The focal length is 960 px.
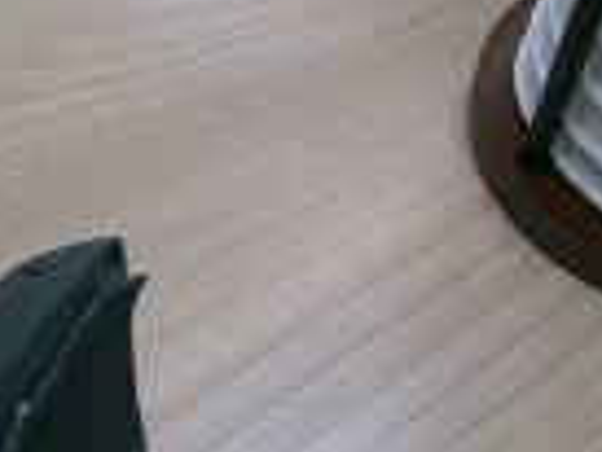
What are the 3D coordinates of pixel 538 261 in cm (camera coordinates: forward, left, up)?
(21.9, -5.5, -0.8)

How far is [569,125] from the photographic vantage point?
8.19 inches

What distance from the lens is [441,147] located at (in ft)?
0.777

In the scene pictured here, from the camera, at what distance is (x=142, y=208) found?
0.221 metres

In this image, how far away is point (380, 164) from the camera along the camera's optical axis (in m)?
0.233

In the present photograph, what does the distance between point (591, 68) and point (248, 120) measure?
8.4cm

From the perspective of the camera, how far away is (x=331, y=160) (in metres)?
0.232

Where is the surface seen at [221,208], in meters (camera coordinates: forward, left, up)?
(0.222, 0.018, 0.004)

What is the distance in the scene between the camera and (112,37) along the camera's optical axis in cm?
25.0

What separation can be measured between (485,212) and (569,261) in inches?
0.92

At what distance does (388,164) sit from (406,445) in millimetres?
72

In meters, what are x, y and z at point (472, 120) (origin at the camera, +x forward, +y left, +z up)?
(0.236, -0.043, 0.026)

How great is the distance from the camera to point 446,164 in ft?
0.768

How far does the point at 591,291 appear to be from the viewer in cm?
21.6

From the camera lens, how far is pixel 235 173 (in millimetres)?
228

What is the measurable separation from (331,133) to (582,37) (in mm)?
71

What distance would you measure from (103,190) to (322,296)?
5.7 cm
